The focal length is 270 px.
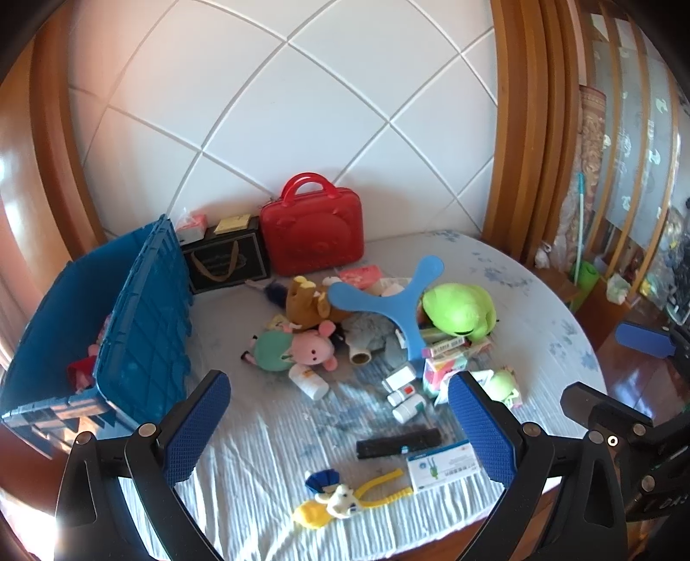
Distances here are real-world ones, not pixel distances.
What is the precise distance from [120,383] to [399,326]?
19.06 inches

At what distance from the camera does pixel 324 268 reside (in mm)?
826

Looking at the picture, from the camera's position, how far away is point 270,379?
1.820 ft

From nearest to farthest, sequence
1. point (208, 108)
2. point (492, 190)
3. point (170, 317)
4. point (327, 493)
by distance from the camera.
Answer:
point (327, 493), point (170, 317), point (208, 108), point (492, 190)

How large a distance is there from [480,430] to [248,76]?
0.874 meters

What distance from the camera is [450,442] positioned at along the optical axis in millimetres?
411

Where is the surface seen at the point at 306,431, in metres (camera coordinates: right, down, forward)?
(-0.063, 0.261, 0.457)

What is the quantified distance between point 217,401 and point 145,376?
0.314 meters

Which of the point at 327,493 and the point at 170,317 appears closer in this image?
the point at 327,493

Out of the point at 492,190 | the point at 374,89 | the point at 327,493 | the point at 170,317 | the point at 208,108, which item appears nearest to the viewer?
the point at 327,493

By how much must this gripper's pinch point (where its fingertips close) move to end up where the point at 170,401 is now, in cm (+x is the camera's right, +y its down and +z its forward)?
(-27.7, 14.1, 21.5)

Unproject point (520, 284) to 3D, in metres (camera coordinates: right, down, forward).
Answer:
(0.598, -0.034, 0.728)

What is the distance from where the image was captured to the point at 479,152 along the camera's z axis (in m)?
0.847

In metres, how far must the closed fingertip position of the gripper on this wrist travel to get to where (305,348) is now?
0.376

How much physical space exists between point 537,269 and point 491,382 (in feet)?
3.328

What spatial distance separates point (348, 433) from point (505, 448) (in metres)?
0.446

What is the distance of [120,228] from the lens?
682 mm

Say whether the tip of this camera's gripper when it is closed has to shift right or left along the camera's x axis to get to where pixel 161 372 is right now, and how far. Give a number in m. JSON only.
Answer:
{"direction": "left", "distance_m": 0.291}

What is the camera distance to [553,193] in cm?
85.3

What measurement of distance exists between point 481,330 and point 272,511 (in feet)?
1.811

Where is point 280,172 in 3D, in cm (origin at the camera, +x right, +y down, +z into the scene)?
(-18.5, -38.3, 75.8)

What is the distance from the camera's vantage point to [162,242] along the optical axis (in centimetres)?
51.6

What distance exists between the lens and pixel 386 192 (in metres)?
0.885

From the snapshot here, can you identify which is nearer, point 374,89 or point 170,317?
point 170,317

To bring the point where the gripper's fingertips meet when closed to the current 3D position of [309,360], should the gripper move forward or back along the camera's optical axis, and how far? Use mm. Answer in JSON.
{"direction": "forward", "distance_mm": 350}

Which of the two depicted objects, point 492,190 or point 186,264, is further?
point 492,190

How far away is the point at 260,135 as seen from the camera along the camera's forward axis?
665mm
